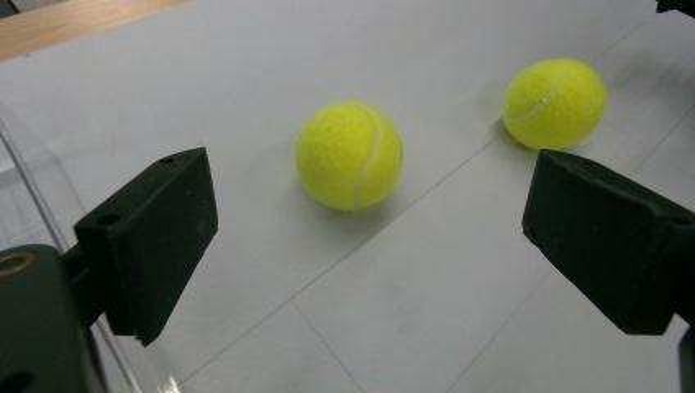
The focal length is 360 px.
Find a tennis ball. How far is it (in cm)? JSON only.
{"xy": [348, 151], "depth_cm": 19.1}
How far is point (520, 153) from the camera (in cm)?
28.3
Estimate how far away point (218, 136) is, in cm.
26.1
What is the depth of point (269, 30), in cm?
33.6
